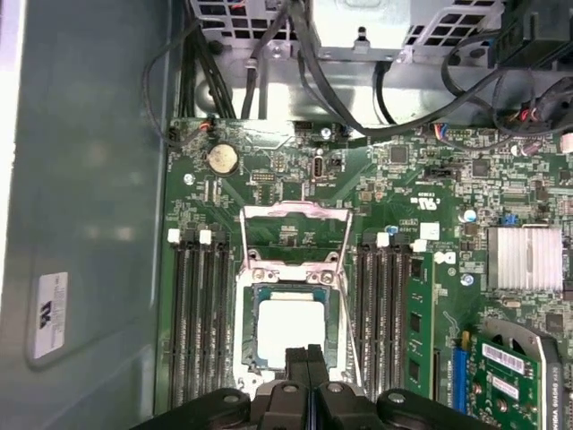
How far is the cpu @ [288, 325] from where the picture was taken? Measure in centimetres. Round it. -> roughly 23 centimetres
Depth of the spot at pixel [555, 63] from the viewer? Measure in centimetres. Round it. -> roughly 20 centimetres
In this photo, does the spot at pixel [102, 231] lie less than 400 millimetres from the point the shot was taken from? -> yes
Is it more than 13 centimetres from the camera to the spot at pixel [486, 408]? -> yes
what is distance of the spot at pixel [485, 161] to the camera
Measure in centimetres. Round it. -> roughly 25 centimetres
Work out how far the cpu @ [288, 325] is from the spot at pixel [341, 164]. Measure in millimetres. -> roughly 114 millimetres
